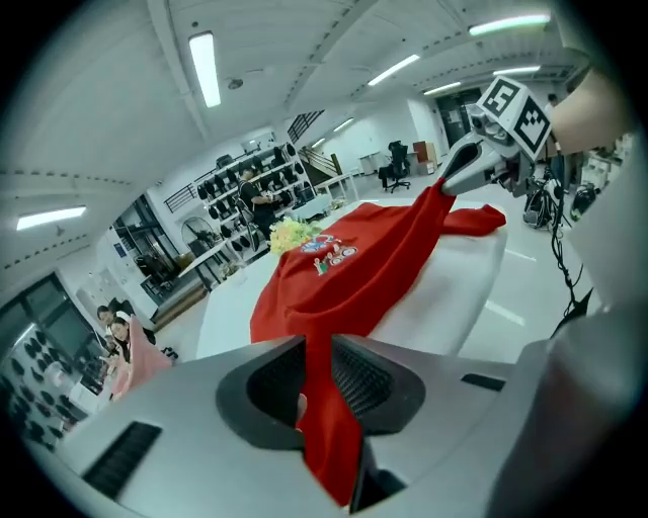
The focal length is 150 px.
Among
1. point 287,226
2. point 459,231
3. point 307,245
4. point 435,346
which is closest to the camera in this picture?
point 435,346

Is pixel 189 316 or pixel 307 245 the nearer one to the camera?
pixel 307 245

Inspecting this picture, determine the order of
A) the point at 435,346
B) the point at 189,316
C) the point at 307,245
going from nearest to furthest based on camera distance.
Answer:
the point at 435,346
the point at 307,245
the point at 189,316

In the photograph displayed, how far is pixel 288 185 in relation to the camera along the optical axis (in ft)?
9.44

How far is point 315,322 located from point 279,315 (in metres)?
0.10

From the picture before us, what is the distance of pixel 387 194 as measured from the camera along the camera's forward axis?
11.022 feet

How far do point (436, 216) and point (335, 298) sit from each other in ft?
0.68

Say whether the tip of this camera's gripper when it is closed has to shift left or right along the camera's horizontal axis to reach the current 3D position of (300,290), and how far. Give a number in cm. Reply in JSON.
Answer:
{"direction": "left", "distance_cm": 4.7}

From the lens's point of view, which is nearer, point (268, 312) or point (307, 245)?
point (268, 312)

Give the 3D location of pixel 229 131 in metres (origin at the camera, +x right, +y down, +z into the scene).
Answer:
(-1.918, -2.702, 2.354)

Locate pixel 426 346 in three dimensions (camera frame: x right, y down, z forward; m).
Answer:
(0.122, 0.101, 0.141)

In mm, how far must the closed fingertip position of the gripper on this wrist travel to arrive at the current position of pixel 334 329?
81

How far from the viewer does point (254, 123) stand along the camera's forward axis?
2528 mm

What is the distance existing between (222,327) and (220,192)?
294.1 centimetres

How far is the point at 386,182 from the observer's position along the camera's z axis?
3.67 metres

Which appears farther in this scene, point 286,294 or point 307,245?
point 307,245

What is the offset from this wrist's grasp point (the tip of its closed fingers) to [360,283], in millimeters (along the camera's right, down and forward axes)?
(57, -14, 129)

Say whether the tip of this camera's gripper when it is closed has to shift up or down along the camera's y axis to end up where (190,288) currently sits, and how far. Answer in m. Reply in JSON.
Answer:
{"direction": "down", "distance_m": 0.629}

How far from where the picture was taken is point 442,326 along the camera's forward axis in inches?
5.85

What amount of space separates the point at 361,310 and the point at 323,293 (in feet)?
0.21

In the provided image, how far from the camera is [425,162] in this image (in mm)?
3537

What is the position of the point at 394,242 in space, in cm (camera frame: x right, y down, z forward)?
(12.5, -2.9, 24.4)

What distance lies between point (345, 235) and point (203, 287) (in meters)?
3.51

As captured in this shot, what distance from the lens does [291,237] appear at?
507 mm

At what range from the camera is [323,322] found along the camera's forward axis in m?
0.18

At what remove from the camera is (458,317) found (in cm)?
14.6

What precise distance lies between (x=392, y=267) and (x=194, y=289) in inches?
153.33
